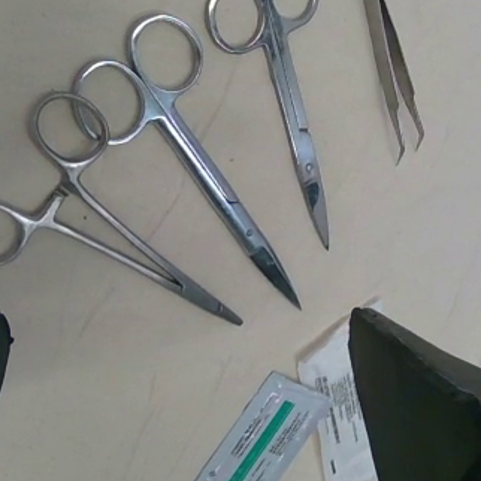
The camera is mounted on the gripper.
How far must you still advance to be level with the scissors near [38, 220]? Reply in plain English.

Around 0.060 metres forward.

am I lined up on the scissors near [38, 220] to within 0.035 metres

nope

